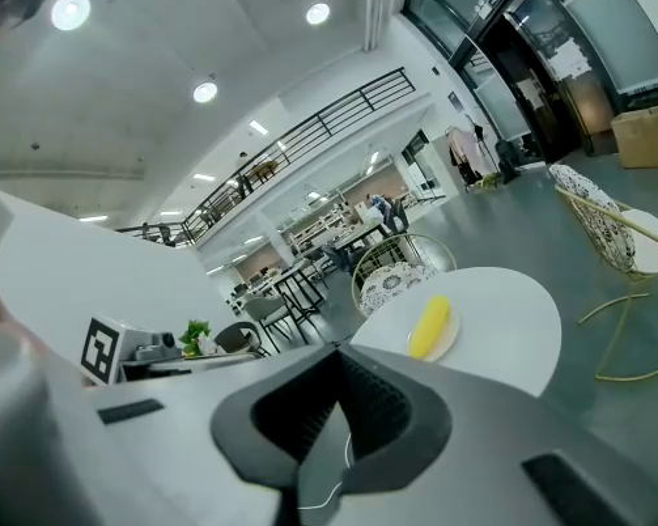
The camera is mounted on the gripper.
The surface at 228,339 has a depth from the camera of 2.03 m.
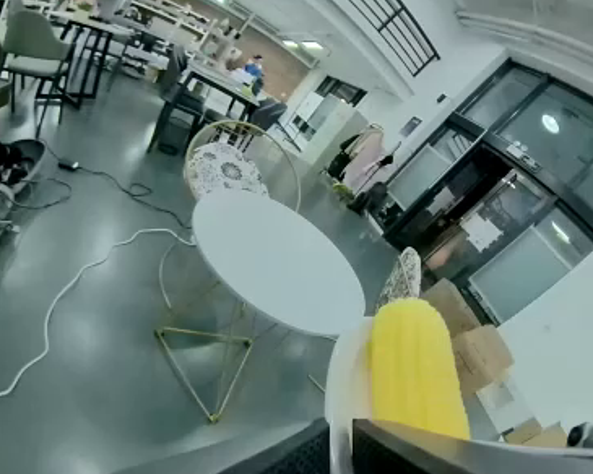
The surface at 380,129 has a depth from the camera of 4.64 m.
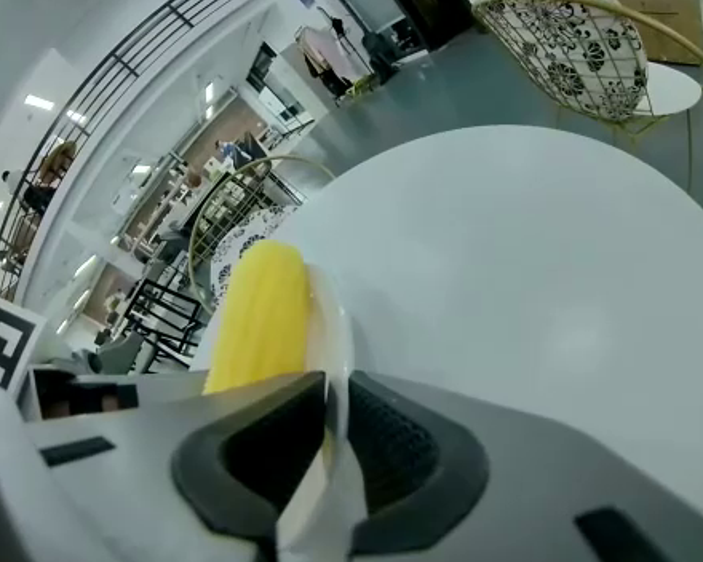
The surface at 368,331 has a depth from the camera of 0.17 m.
